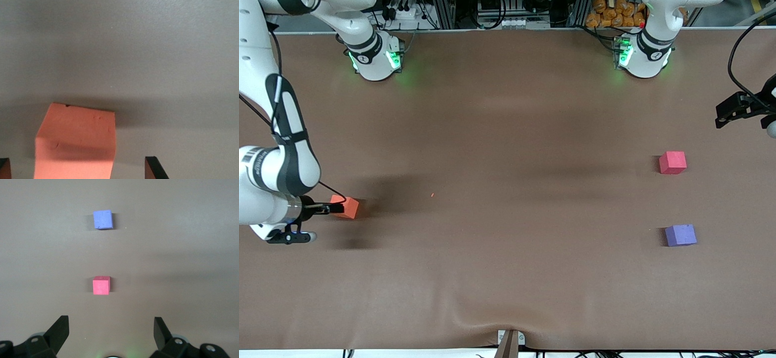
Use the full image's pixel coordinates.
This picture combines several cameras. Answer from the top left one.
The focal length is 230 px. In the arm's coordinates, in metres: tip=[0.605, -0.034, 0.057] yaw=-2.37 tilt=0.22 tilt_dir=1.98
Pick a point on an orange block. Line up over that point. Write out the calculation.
Orange block: pixel (75, 162)
Spot straight below the gripper: (80, 154)
Error right in the picture ~ -0.003 m
Error up in the picture ~ -0.008 m
Picture right, in the arm's axes = (cos(yaw), sin(yaw)) = (cos(-2.37), sin(-2.37)) = (-0.717, -0.697)
Picture up, in the arm's axes = (-sin(yaw), cos(yaw)) = (0.697, -0.717)
Move = error right * picture right + error up * picture up = -0.003 * (-0.717, -0.697) + (-0.008) * (0.697, -0.717) = (-0.003, 0.008) m
Goal = tip + move = (0.605, -0.034) + (-0.003, 0.008) = (0.602, -0.026) m
Distance to move = sqrt((-0.003)**2 + 0.008**2) = 0.009 m
Lined up before the move (within 0.02 m)? 0.009 < 0.02, so yes
